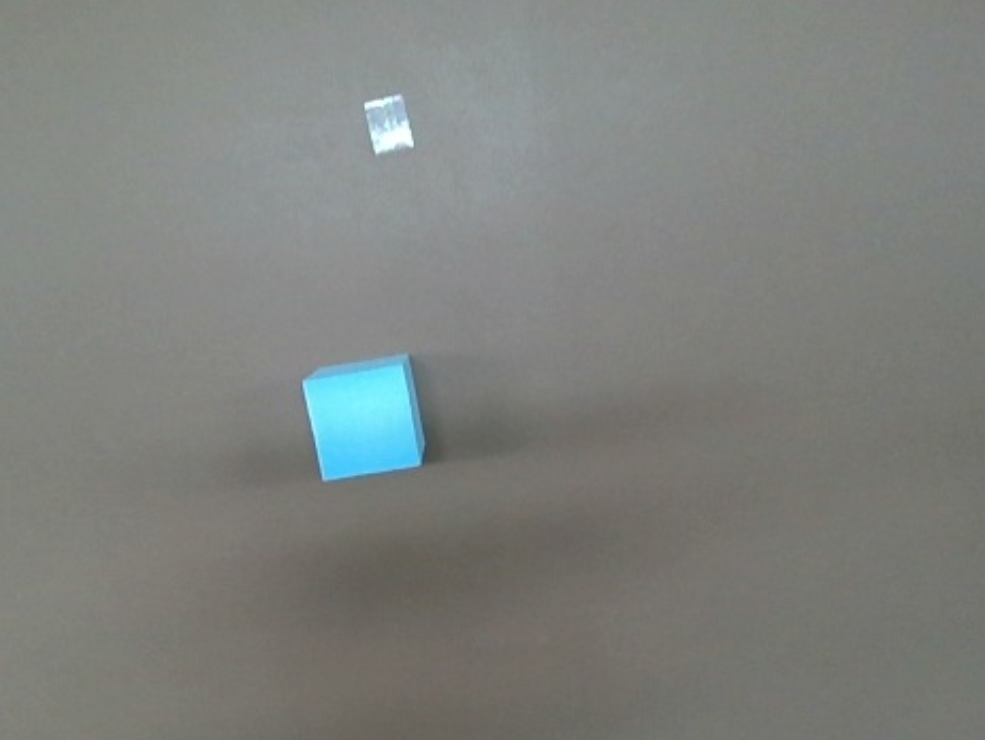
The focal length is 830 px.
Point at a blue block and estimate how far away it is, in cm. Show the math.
Position in the image: (363, 416)
Edges: (355, 365), (374, 474)
Span in pixels = √((374 − 355)² + (474 − 365)²) = 111 px
Actual span ≈ 6.6 cm
Distance from the camera = focal length × actual span / span in pixels = 830 × 6.6 / 111 = 49.4 cm
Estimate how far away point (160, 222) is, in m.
0.504
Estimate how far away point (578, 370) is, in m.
0.520
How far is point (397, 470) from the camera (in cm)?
53.6
